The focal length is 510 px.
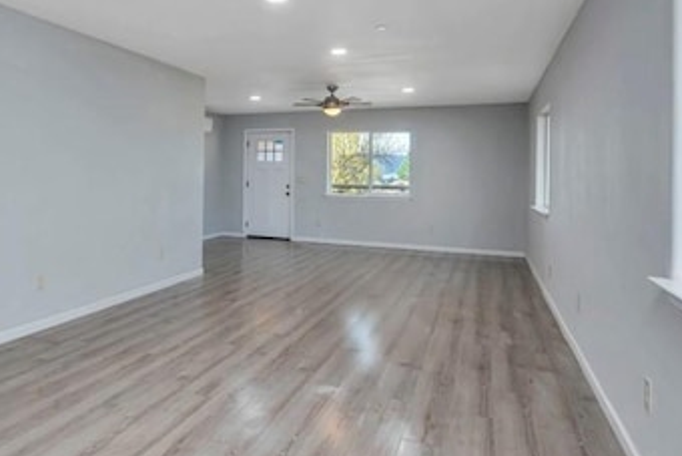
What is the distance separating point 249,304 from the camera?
4903 millimetres

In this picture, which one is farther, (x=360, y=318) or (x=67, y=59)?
(x=360, y=318)

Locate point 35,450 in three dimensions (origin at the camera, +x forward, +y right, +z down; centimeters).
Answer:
(220, -137, 99)

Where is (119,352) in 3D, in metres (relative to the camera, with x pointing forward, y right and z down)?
(3.43, -1.55, 0.85)

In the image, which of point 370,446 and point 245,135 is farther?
point 245,135

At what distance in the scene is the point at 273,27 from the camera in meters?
3.85

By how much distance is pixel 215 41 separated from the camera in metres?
4.21

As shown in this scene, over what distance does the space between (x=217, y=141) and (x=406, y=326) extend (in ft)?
20.0

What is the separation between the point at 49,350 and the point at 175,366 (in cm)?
96

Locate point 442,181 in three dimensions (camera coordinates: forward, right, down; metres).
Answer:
(8.60, 1.54, -0.80)

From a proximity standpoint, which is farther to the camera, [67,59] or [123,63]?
[123,63]

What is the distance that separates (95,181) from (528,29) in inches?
149

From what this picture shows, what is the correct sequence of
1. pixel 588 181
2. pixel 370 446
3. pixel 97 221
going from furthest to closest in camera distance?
pixel 97 221 > pixel 588 181 > pixel 370 446

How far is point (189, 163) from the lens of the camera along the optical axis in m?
5.67

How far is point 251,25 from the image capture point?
12.4 feet

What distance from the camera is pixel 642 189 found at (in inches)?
91.0

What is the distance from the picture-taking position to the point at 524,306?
17.6 ft

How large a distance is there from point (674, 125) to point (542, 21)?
93.1 inches

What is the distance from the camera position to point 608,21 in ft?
9.44

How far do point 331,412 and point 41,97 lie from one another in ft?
10.1

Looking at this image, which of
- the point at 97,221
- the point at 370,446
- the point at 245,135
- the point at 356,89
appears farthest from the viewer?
the point at 245,135

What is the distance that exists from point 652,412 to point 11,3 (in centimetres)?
422

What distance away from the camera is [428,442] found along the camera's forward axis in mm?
2597
